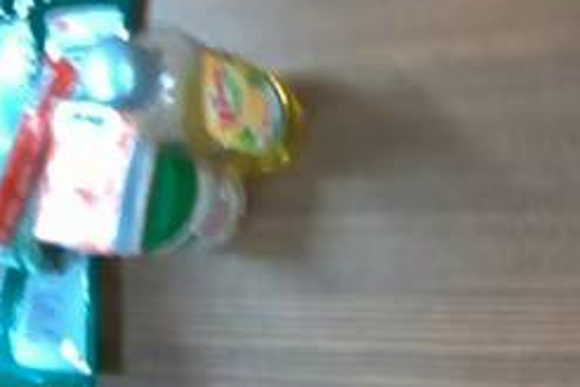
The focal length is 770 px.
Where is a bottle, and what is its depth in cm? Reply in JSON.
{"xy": [215, 105], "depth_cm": 37.2}
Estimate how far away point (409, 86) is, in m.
0.44
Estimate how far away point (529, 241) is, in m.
0.39
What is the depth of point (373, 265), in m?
0.43
